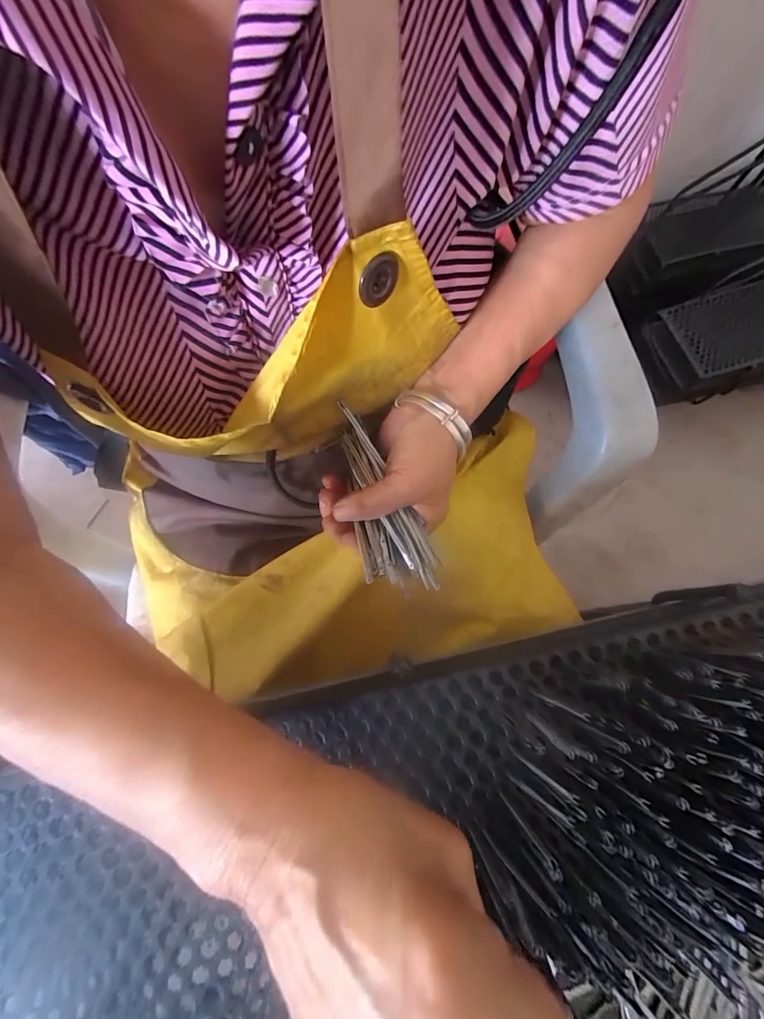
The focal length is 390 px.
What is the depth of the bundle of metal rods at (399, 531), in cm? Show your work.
Edge pixels: (346, 406), (391, 583)
Physical size ≈ 12.8 cm
Size in the image = √((391 - 346)² + (583 - 406)²) = 183 px
Depth = focal length · physical size / size in the image = 390 · 12.8 / 183 = 27.3 cm
